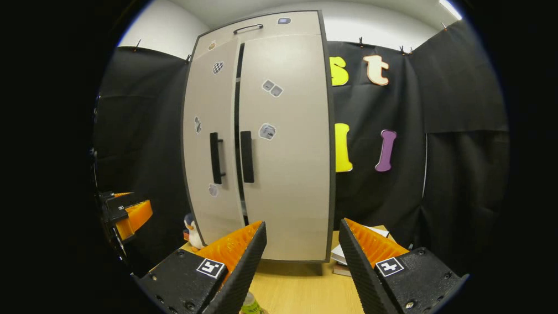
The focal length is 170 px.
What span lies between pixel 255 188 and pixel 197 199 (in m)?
0.248

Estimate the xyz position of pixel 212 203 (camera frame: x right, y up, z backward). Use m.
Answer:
(-0.219, -0.164, -0.485)

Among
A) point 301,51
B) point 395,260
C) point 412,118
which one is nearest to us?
point 395,260

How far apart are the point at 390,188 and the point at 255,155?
3.190ft

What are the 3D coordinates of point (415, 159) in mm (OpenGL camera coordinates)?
(928, -2, -853)

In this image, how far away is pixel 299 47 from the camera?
38.1 centimetres

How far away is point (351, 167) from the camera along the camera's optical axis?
96.5 cm

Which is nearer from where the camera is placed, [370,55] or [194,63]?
[194,63]

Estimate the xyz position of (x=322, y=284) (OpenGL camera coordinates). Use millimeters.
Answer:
(132, -498, -385)

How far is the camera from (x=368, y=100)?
0.915m

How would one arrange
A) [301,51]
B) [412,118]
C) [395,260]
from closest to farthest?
[395,260] → [301,51] → [412,118]

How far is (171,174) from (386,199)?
1.444 metres

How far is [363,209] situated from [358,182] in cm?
22.6

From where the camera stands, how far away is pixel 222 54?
0.434 metres

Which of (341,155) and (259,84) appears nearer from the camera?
(259,84)

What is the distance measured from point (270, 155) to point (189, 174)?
0.317m

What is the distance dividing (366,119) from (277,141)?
79.6 centimetres

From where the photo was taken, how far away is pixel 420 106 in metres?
0.806

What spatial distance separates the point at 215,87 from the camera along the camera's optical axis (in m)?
0.446

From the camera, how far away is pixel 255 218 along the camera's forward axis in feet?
1.452

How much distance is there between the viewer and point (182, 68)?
0.904 metres

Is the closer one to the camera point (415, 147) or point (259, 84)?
point (259, 84)

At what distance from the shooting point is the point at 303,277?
0.447 metres
